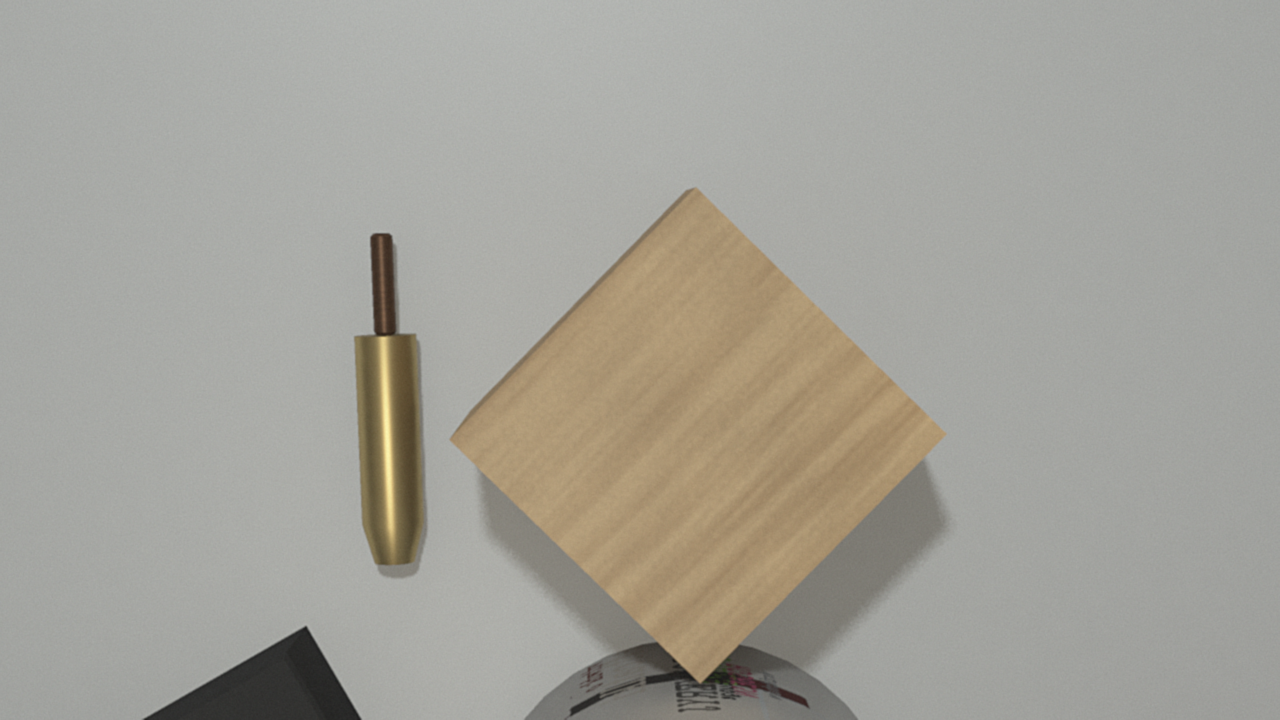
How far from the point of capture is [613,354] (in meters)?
0.367

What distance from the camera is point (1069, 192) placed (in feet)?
1.381

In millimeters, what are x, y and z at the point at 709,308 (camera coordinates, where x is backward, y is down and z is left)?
(-366, -8, -11)

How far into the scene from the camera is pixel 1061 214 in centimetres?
42.1

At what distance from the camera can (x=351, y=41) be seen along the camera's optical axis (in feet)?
1.371

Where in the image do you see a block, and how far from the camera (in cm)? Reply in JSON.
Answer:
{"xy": [696, 434], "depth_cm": 36.8}

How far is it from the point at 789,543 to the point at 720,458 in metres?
0.017

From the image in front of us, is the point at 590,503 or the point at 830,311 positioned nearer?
the point at 590,503

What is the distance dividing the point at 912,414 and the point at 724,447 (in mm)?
30

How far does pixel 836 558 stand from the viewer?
425mm

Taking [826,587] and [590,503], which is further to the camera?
[826,587]

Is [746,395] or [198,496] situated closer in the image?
[746,395]

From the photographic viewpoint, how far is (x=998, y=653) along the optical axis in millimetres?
426

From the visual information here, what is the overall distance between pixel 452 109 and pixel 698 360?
0.264ft

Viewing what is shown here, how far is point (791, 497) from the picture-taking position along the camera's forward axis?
0.368 m

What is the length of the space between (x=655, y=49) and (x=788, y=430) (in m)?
0.086

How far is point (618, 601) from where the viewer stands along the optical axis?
14.54 inches

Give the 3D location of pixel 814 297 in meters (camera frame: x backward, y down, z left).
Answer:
(-0.422, -0.011, -0.031)
